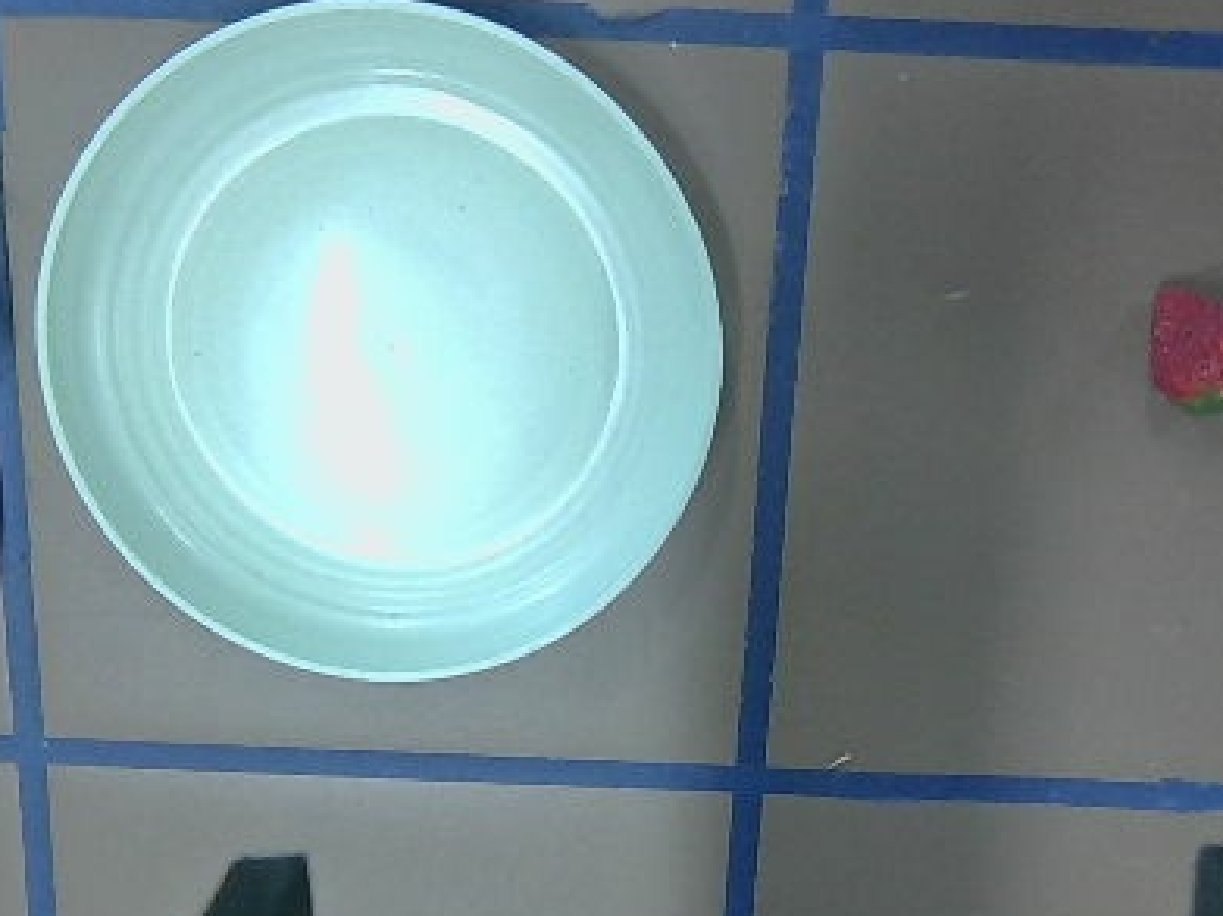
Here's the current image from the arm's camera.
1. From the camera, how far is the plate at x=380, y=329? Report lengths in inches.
17.3 inches
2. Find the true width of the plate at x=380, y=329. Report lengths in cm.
19.6 centimeters
